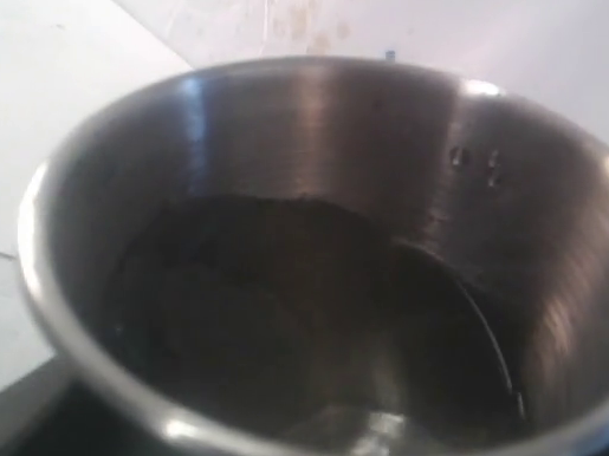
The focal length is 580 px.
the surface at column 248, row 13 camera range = 58.7 centimeters
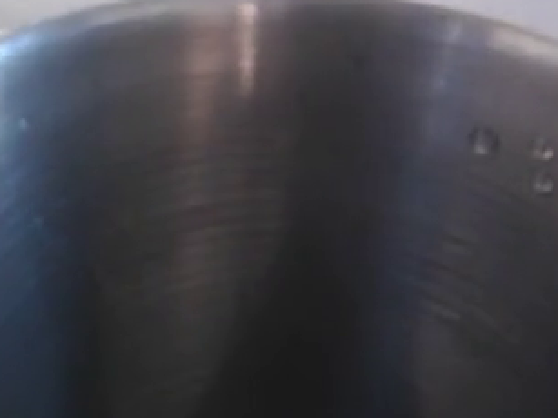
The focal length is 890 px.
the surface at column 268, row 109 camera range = 12.3 centimeters
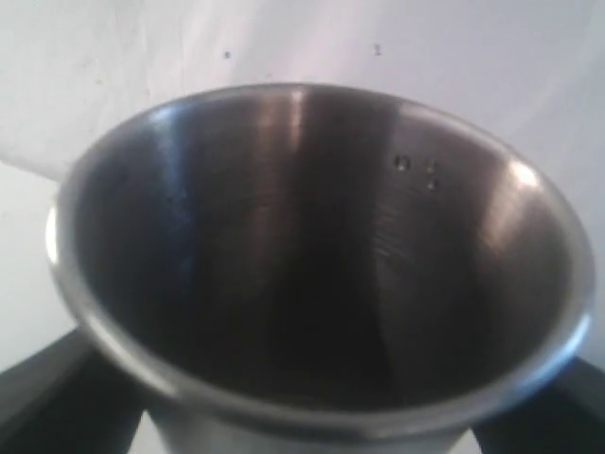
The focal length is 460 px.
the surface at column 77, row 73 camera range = 62.6 centimeters
